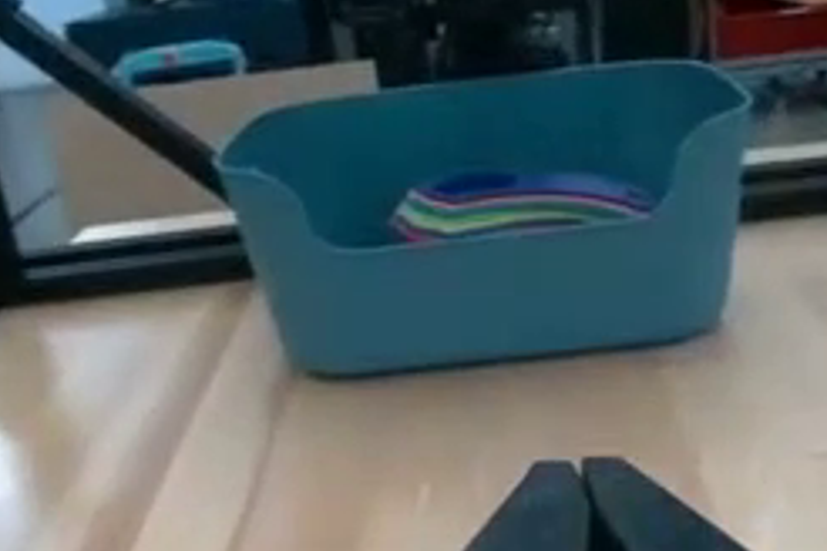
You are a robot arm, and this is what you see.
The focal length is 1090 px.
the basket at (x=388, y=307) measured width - 24 centimetres.
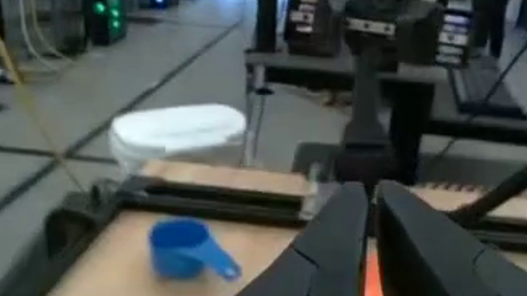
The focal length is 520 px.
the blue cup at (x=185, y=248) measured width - 9 centimetres.
